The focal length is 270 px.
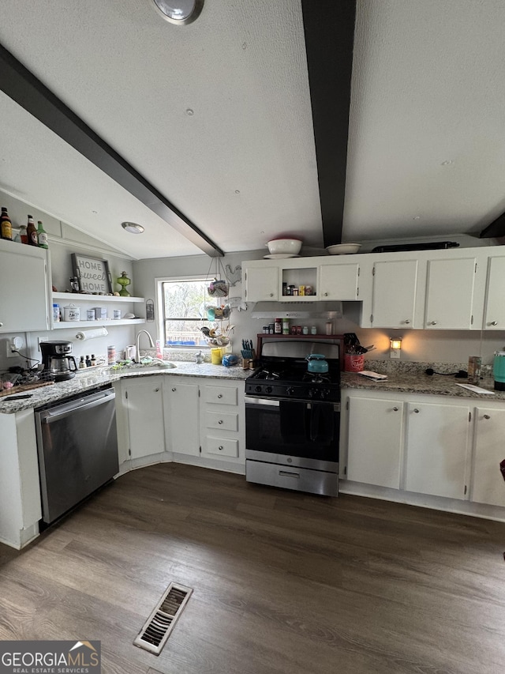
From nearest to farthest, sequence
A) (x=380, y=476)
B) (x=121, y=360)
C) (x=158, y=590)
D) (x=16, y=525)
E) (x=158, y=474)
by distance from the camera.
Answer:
(x=158, y=590) < (x=16, y=525) < (x=380, y=476) < (x=158, y=474) < (x=121, y=360)

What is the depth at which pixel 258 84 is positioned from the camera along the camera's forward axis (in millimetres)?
1271

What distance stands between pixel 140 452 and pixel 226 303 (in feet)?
5.99

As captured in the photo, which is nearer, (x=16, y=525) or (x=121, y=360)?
(x=16, y=525)

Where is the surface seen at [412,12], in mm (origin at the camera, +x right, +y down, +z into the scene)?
(581, -1180, 970)

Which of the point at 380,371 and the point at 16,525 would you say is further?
the point at 380,371

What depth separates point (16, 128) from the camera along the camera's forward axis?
1.58 metres

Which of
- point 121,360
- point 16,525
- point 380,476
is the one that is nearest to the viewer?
point 16,525

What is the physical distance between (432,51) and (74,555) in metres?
3.26

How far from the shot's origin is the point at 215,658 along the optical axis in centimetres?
121

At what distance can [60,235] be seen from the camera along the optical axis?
262cm

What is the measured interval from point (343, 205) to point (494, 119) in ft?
2.83

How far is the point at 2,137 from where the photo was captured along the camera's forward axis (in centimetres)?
165

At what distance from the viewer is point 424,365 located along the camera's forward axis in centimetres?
265

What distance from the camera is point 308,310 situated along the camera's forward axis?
103 inches

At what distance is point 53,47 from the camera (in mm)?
1189

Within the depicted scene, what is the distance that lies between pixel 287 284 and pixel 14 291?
2299 millimetres

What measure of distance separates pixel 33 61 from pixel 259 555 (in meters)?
2.96

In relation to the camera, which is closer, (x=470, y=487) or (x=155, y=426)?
(x=470, y=487)

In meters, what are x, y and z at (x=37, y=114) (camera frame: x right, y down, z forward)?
(-1.15, -1.19, 1.43)

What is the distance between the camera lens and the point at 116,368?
286cm

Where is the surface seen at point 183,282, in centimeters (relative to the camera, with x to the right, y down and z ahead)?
(-91, -71, 349)

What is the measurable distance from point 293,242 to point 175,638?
9.26 feet
